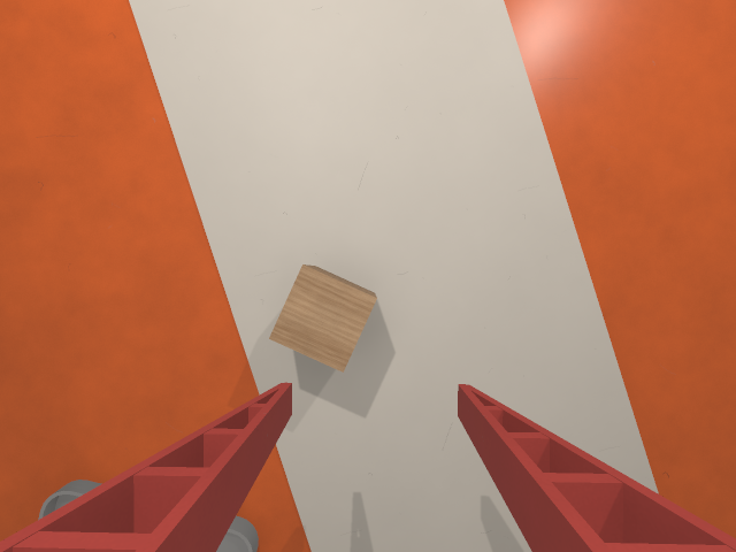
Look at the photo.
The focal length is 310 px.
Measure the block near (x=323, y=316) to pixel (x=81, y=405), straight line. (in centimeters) Somewhere around 22.3 centimeters.
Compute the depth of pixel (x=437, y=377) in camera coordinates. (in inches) It's 9.9 inches away.
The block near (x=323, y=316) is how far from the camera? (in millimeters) The block near (x=323, y=316) sits about 198 millimeters away.
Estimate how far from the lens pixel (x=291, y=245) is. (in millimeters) Somewhere near 249 millimeters.
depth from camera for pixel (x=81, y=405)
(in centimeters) That's 25.2 centimeters.
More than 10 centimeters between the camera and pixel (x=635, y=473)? Yes.
